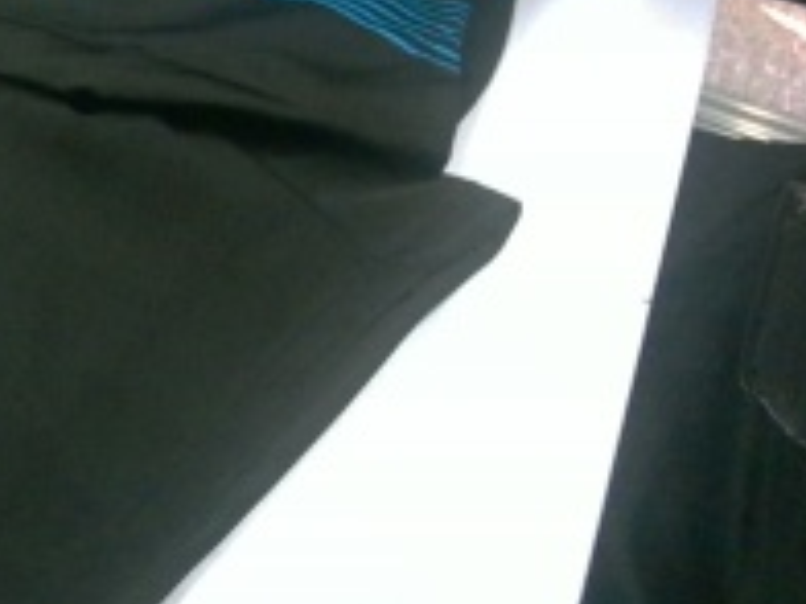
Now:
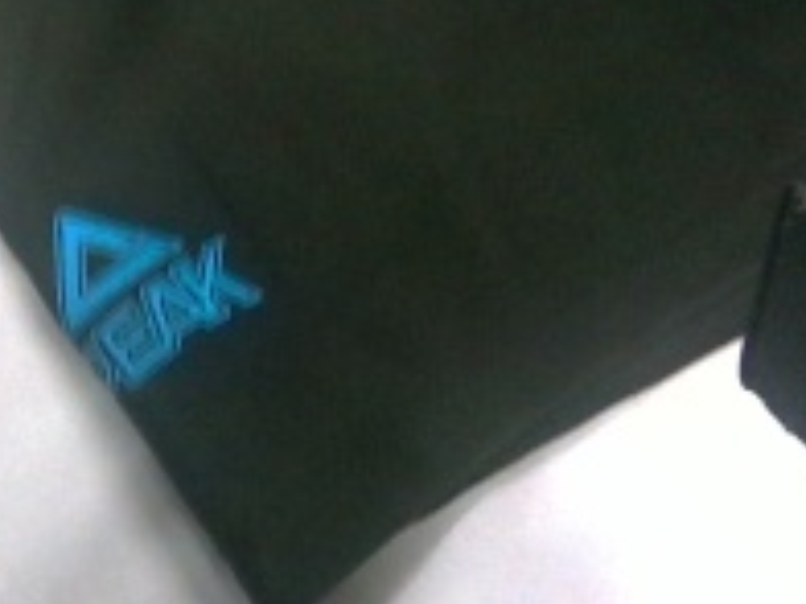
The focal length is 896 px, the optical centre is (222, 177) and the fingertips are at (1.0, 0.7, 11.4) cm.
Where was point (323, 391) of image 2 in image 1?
out of view
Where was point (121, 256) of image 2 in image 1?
out of view
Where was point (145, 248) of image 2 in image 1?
out of view
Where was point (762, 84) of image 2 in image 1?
[263, 287]
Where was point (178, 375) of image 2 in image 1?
out of view
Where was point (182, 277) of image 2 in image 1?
out of view
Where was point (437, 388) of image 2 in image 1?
[52, 603]
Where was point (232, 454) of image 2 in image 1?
out of view
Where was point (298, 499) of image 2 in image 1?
out of view
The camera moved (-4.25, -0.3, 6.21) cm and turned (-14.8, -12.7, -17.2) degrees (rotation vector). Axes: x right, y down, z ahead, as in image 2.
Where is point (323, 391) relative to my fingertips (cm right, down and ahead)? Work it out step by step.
In image 1: out of view, so can't triangulate
Depth ≈ 13.6 cm
Right of the camera = (x − centre x) × depth / focal length = (323 − 222) × 13.6 / 896 = 1.5 cm
Down from the camera = (y − centre y) × depth / focal length = (391 − 177) × 13.6 / 896 = 3.2 cm
Offset = (right, down, depth) − fingertips = (1.5, 3.2, 13.6) − (1.0, 0.7, 11.4) = (0.5, 2.5, 2.2) cm
Between the fingers? no
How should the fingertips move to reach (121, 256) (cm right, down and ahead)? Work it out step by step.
In image 1: out of view, so can't triangulate
Depth ≈ 14.4 cm
Right of the camera = (x − centre x) × depth / focal length = (121 − 222) × 14.4 / 896 = -1.6 cm
Down from the camera = (y − centre y) × depth / focal length = (256 − 177) × 14.4 / 896 = 1.3 cm
Offset = (right, down, depth) − fingertips = (-1.6, 1.3, 14.4) − (1.0, 0.7, 11.4) = (-2.6, 0.6, 3.0) cm
Between the fingers? no
